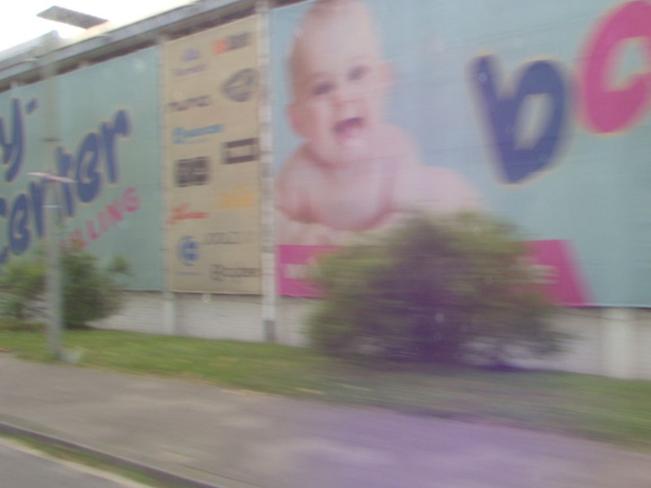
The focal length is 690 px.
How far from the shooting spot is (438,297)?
8149mm

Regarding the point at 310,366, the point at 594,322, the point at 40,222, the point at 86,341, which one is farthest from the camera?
the point at 40,222

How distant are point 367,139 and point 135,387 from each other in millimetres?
7105

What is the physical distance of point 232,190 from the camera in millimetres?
16092

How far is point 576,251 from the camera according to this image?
10.4m

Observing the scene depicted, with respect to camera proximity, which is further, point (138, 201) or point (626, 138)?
point (138, 201)

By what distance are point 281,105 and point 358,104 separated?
2191 millimetres

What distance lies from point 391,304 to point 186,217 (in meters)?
10.7

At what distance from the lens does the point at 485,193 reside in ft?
38.0

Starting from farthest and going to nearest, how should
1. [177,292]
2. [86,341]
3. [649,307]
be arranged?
[177,292] → [86,341] → [649,307]

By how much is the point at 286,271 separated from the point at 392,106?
4209 millimetres

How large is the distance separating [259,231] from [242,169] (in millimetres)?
1450

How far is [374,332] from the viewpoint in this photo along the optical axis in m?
8.83

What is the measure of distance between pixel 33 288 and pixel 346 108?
6.89 m

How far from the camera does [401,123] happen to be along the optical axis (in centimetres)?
1282

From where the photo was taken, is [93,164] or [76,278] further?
[93,164]

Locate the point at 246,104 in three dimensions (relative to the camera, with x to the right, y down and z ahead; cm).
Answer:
(-172, -301, 1576)

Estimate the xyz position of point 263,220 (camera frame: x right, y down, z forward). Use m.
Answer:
(-1.34, -0.52, 15.80)

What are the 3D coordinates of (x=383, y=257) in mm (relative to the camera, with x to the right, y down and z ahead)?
(706, 159, 8255)

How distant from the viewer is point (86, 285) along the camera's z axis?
46.8 feet

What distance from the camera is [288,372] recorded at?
26.0ft

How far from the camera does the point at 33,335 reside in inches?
506

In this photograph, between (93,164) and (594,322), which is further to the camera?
(93,164)
